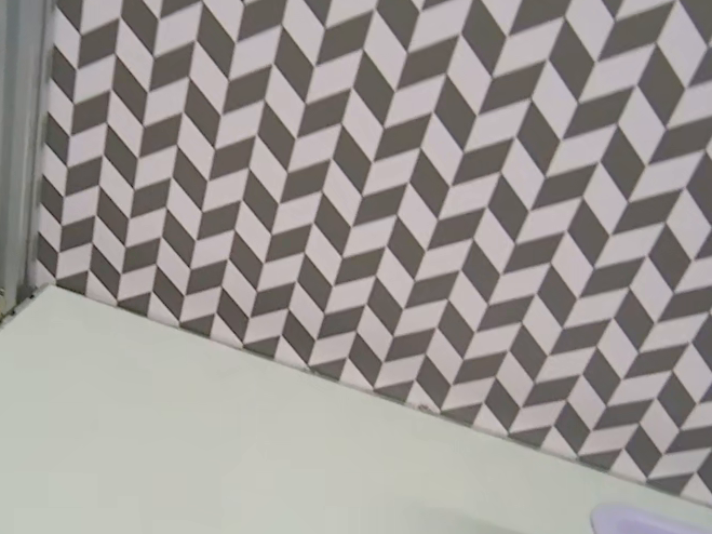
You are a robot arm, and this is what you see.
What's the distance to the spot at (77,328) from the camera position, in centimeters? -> 44.5
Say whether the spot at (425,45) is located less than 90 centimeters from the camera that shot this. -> yes
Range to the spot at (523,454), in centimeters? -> 50.4
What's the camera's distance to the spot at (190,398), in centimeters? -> 42.4
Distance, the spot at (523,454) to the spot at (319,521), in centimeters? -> 18.2
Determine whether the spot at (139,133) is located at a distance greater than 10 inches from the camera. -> yes
